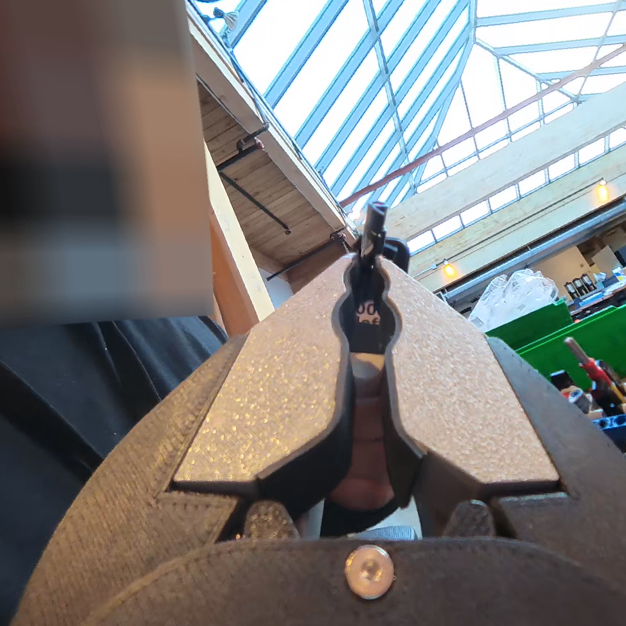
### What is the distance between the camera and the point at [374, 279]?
4.9 in

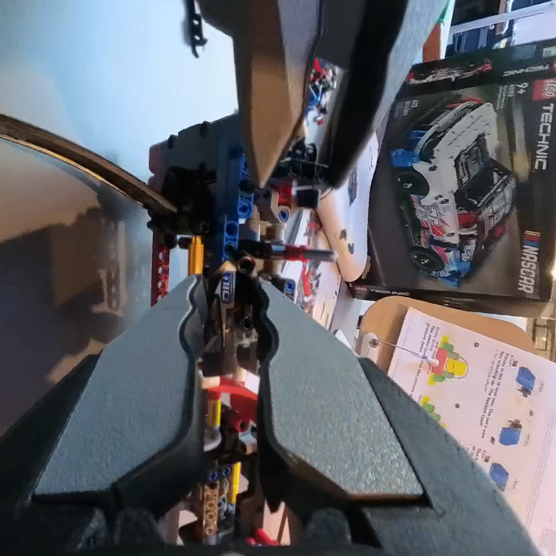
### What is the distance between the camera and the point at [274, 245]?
6.3 in

